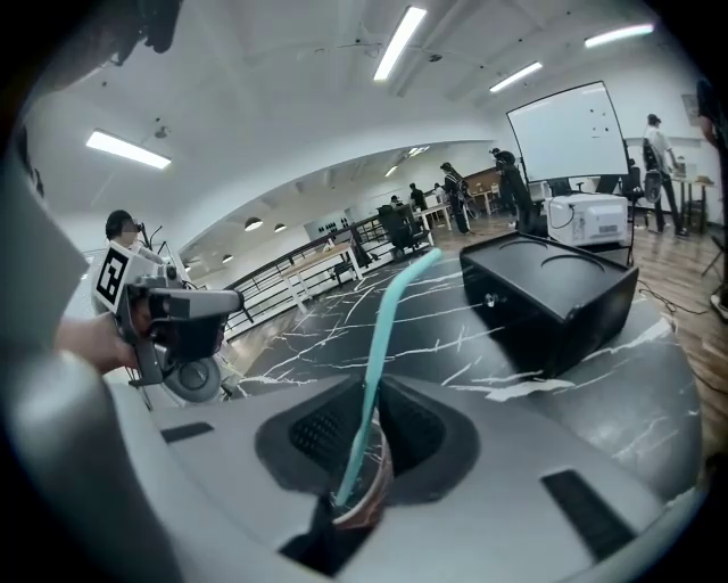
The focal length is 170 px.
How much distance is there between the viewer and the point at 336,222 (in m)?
4.265

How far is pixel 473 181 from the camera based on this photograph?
14.678 feet

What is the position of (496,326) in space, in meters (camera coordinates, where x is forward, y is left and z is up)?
(0.206, -0.177, -0.053)

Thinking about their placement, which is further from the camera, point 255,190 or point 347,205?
point 347,205

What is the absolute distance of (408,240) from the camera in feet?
9.195

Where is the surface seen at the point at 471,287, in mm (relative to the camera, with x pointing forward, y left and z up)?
(290, -187, 2)

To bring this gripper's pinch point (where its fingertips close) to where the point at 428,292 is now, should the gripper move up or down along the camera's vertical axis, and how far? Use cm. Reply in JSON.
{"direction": "up", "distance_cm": 4.6}

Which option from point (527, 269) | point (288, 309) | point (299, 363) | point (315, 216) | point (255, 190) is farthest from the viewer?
point (315, 216)

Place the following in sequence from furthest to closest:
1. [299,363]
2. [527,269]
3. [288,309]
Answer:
[288,309] → [299,363] → [527,269]

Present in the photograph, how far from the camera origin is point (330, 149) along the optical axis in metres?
2.537

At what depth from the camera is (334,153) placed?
101.30 inches

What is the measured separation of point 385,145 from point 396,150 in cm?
29.7

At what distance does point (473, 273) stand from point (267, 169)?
3.527 m

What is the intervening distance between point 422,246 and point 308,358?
3.727m

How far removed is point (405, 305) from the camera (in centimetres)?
35.9

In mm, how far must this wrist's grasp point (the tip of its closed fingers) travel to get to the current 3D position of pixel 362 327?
244

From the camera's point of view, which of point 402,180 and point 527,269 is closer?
point 527,269

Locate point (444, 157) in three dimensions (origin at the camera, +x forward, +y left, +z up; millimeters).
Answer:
(4569, -2427, 4322)

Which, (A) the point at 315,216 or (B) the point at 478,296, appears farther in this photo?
(A) the point at 315,216

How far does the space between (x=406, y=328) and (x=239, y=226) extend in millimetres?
5230

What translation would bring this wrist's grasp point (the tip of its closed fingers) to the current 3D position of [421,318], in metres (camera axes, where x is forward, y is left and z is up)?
(0.192, -0.099, 0.000)

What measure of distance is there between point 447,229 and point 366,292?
4.946 metres

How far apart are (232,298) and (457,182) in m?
3.936

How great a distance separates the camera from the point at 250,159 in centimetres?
222.4

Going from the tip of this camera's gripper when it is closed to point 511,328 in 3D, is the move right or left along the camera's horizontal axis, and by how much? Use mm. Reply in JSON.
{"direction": "right", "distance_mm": 193}

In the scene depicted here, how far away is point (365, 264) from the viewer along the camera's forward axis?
3.660 meters

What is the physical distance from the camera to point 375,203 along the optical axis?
14.569 ft
